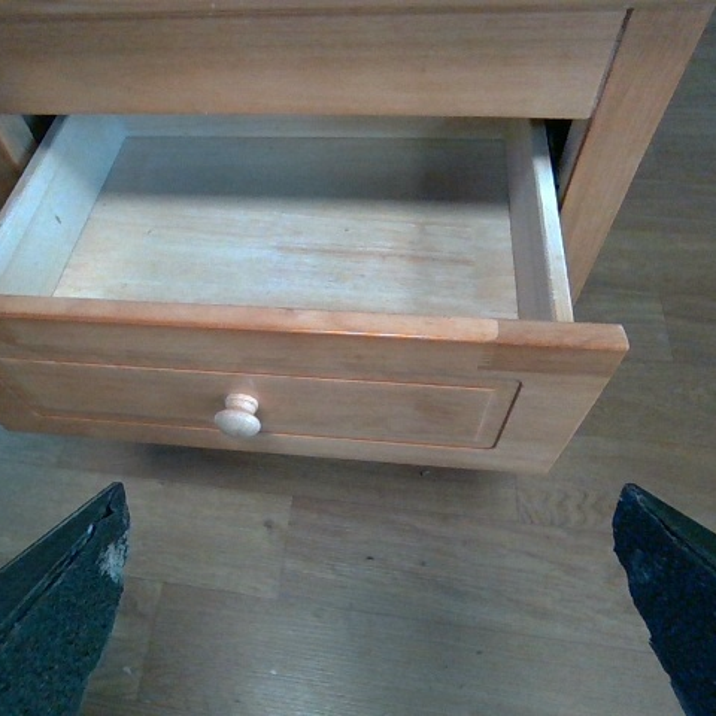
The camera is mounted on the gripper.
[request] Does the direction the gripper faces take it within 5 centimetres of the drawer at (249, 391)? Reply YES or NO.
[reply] NO
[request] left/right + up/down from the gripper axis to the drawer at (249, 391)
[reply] left 1.6 inches and down 4.0 inches
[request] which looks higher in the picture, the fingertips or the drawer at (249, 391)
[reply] the drawer at (249, 391)
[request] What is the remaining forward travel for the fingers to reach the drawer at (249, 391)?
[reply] 7.6 inches
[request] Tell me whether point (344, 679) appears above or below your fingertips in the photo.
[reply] below
